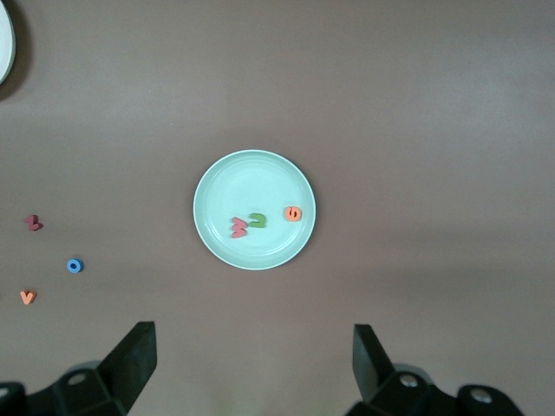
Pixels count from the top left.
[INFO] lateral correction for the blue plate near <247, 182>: Left
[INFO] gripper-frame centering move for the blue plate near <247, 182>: Left 3.8 cm, then up 5.8 cm
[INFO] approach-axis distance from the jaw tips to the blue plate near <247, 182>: 40.1 cm
